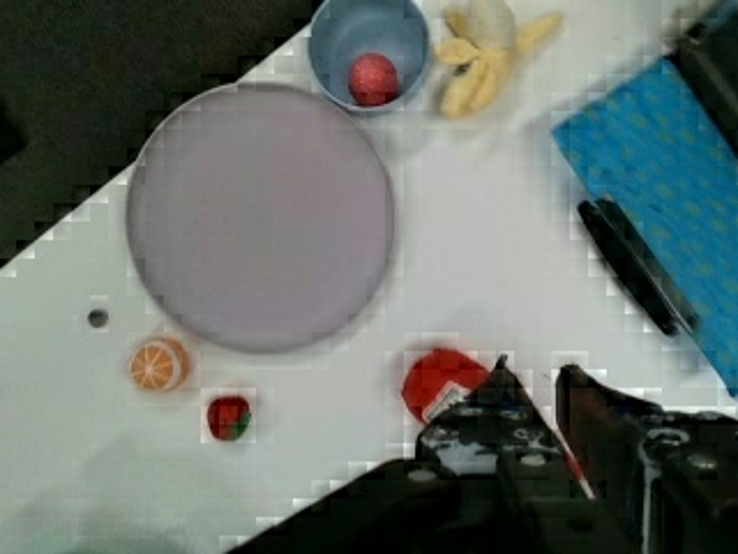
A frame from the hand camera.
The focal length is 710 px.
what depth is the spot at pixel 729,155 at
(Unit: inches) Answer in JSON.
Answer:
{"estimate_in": 24.1}
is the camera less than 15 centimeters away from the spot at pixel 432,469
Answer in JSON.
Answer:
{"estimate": true}
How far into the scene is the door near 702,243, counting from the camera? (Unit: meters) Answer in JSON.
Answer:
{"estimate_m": 0.613}
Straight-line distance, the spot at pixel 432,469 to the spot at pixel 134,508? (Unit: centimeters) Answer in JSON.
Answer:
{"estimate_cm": 63.1}
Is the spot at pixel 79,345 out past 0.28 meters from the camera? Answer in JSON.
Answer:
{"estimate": true}
